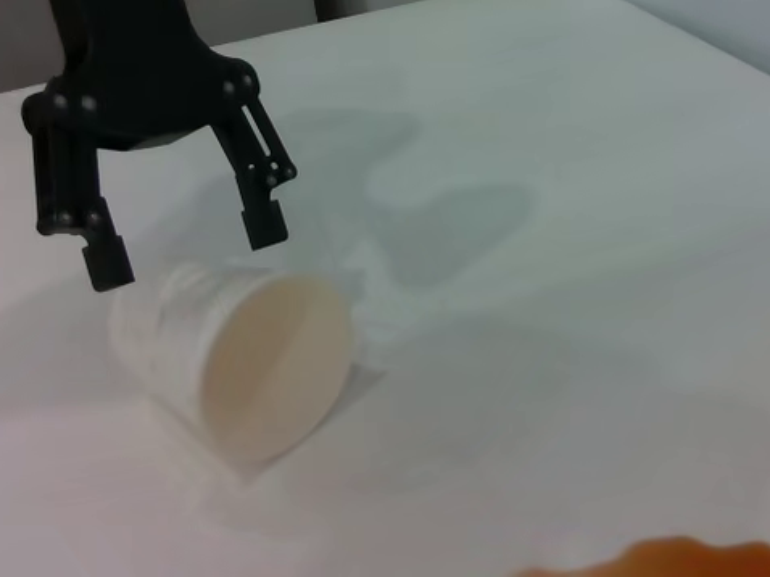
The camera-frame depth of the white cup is 36.9 cm.
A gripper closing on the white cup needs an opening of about 9.3 cm.
